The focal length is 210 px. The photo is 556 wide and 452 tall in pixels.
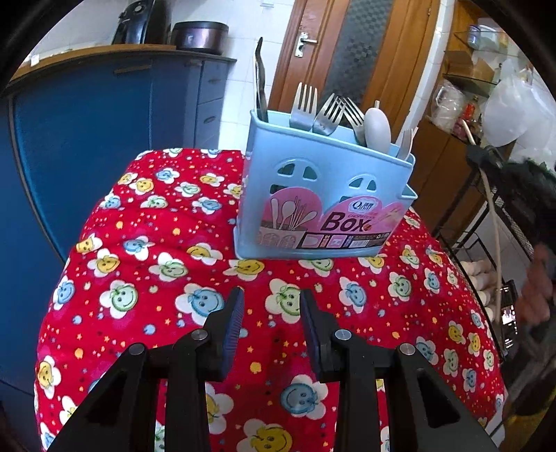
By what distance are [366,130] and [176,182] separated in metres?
0.270

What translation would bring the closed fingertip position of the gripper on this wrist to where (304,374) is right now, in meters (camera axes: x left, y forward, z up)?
(-0.025, 0.014, -0.073)

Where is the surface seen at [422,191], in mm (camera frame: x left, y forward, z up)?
(-766, 894, 239)

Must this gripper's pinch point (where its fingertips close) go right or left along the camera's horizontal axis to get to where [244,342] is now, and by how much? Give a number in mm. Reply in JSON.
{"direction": "left", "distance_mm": 23}

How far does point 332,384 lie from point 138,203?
307 millimetres

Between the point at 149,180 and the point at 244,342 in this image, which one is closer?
the point at 244,342

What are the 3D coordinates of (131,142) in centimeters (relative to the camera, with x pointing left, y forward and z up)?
(43.6, 50.5, 29.3)

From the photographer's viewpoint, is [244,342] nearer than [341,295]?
Yes

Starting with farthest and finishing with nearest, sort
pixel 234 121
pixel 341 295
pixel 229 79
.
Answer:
pixel 234 121
pixel 229 79
pixel 341 295

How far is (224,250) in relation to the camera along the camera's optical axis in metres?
0.229

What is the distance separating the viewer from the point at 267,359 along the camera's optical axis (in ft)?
0.491

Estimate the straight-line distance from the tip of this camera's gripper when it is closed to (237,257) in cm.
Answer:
10.4

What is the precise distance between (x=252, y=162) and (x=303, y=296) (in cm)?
10.3

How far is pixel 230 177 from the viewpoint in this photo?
33.4cm

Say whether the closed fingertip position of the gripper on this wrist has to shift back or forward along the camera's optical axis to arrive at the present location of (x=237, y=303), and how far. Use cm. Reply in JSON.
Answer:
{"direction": "back", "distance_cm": 2.1}

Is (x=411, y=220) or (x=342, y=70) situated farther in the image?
(x=342, y=70)

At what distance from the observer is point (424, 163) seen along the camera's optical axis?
0.894 m

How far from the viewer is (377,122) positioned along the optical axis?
16.4 centimetres

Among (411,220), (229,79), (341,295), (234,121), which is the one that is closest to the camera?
(341,295)

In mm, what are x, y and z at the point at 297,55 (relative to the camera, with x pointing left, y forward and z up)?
(-141, 909, 1068)

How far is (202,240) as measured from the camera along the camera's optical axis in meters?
0.231

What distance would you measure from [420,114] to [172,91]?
1361mm

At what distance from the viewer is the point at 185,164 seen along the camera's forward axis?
13.11 inches

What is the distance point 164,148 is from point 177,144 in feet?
0.338

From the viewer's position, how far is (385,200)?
188 mm

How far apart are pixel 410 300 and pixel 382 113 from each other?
8.36 inches

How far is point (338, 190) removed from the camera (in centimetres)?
16.9
